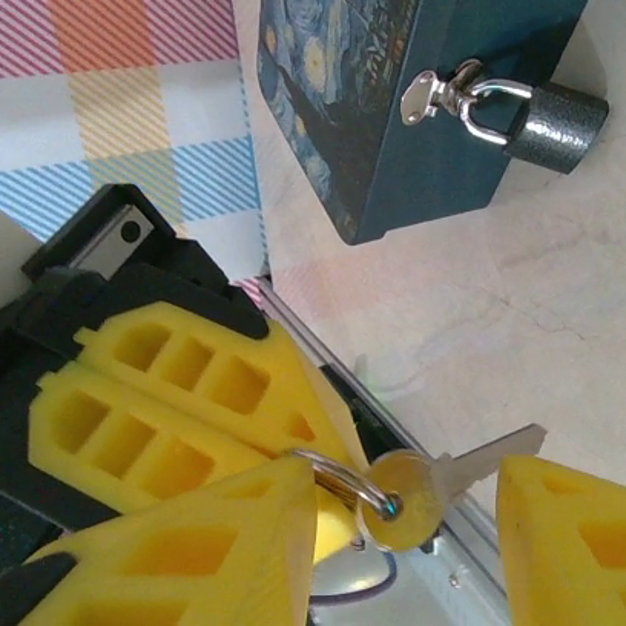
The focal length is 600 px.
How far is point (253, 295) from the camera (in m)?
0.76
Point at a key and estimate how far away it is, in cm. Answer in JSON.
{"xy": [424, 487], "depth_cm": 10.4}
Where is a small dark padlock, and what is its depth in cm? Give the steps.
Location: (557, 126)
Edges: (463, 98), (594, 139)
Size in pixels = √((594 - 463)² + (139 - 98)²) = 137 px
True size ≈ 5.0 cm
Depth = focal length × true size / size in pixels = 600 × 5.0 / 137 = 21.9 cm
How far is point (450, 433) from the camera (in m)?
0.39
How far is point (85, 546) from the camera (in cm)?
6.5
